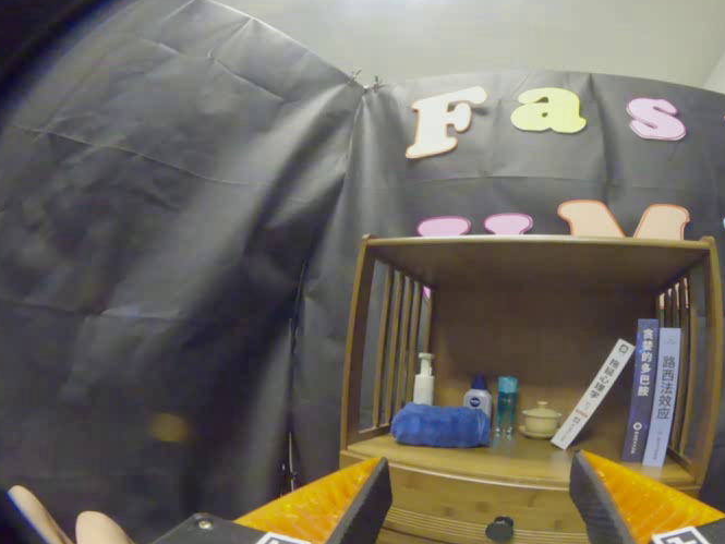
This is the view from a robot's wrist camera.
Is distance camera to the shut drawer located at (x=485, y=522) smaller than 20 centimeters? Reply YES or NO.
NO

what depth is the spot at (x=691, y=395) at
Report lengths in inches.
12.8 inches

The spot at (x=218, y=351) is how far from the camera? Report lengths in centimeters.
77.7 centimeters

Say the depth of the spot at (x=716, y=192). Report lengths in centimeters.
60.4 centimeters

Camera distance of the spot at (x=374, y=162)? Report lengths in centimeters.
116.3 centimeters

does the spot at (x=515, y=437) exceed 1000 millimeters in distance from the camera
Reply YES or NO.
NO

